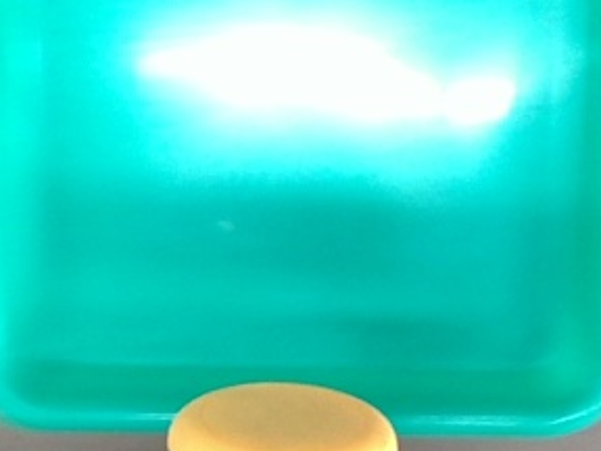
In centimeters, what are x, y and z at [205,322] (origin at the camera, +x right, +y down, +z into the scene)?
(-3.8, 3.9, 32.5)

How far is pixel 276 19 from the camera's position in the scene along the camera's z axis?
312mm

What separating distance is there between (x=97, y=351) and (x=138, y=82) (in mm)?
109

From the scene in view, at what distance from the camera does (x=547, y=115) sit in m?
0.312

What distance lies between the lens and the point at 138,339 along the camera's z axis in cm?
32.7

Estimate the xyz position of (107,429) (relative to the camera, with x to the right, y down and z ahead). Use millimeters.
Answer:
(-74, 79, 309)

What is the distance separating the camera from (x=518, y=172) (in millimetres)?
315

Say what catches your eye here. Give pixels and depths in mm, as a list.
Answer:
- orange-capped button (280, 447): 136 mm

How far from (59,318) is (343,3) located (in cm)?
16.8

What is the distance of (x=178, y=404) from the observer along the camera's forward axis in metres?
0.310

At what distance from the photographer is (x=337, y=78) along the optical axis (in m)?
0.314

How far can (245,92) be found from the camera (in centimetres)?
31.5

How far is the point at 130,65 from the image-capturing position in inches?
12.43

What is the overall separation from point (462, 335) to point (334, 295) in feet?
0.176
